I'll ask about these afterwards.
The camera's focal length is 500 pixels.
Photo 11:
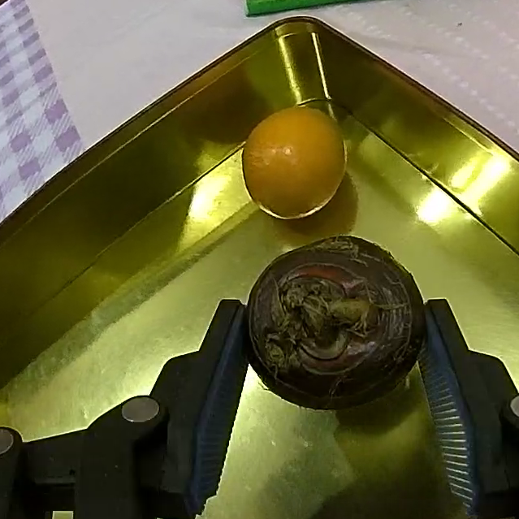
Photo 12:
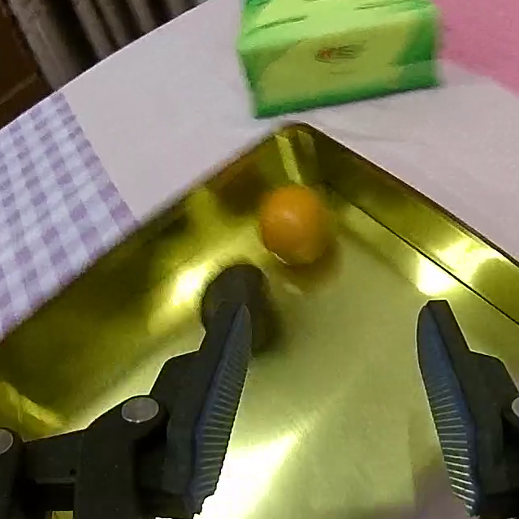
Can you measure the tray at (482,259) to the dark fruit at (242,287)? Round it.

Around 11 cm.

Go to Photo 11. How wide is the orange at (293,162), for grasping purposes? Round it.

Maybe 4 cm.

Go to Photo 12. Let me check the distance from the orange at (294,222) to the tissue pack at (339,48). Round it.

Estimated: 13 cm.

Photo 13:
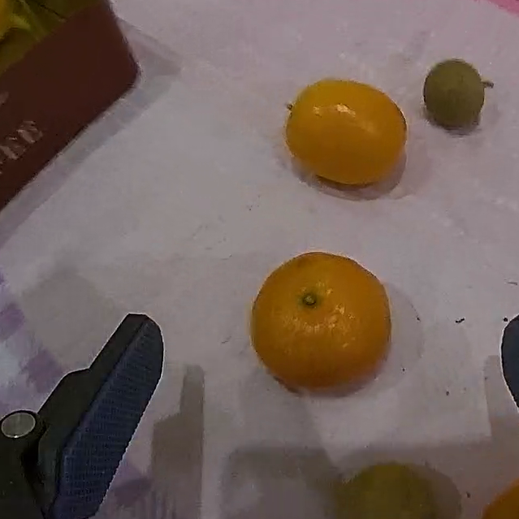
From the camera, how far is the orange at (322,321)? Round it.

12 cm, roughly.

